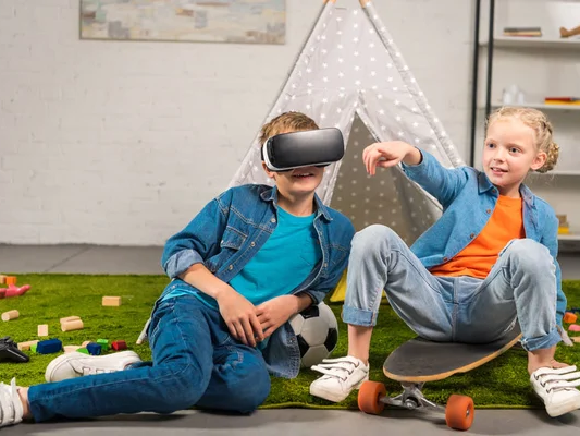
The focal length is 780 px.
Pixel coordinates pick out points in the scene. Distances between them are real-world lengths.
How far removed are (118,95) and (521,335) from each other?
13.2 feet

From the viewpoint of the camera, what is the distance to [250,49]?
211 inches

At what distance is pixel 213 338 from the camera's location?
1948 mm

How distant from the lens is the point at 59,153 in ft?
17.6

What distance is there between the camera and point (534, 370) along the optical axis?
73.0 inches

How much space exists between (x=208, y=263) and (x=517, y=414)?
85cm

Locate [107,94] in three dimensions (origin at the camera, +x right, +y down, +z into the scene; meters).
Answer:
(-1.25, -0.85, 5.35)

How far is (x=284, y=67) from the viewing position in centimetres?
540

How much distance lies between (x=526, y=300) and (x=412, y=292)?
0.91ft

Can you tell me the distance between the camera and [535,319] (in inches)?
69.9

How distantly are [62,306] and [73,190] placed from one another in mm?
2356

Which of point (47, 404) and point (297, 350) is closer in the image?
point (47, 404)

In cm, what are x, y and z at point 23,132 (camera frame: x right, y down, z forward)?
(-183, -58, 535)

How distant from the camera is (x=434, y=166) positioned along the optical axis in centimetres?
204

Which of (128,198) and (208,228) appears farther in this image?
(128,198)

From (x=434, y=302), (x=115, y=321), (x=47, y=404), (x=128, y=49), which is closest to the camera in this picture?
(x=47, y=404)

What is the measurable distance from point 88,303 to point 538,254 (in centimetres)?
207

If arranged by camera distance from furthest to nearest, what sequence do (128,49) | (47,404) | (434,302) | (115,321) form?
(128,49)
(115,321)
(434,302)
(47,404)

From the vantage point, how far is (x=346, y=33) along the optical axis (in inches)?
120

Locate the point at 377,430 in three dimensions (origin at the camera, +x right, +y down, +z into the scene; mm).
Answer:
(194, 471, 1729)

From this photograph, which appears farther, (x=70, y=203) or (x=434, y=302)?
(x=70, y=203)

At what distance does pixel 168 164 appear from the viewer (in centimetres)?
540

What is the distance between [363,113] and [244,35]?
260 cm
